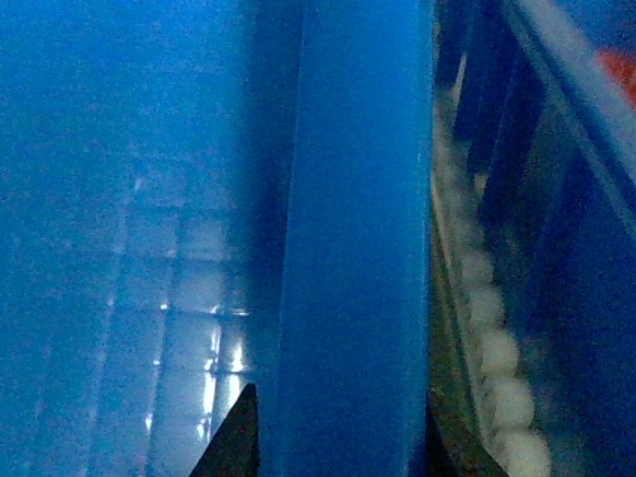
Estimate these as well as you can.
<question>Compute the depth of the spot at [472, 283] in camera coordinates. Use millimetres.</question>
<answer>Its depth is about 421 mm.</answer>
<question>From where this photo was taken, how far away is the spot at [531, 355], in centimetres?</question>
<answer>Depth: 36.5 cm.</answer>
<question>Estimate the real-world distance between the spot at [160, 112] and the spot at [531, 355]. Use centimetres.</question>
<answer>I get 25.3 cm.</answer>
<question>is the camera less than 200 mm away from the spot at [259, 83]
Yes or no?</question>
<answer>no</answer>
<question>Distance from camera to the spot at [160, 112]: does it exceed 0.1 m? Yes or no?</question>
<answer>yes</answer>
